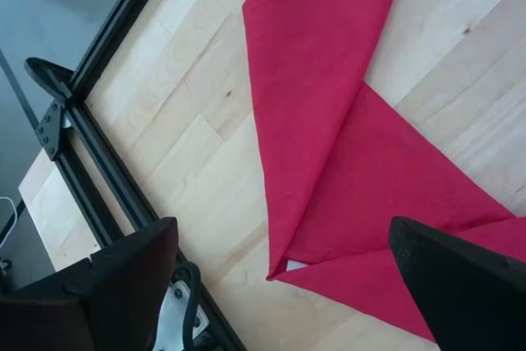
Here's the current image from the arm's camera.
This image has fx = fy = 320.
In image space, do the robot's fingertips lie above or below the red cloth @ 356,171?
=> below
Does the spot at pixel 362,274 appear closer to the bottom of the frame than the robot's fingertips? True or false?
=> true
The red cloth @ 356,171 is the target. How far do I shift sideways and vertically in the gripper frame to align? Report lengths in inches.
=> right 2.6 inches; down 0.9 inches
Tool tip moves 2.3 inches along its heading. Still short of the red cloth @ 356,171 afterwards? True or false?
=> true
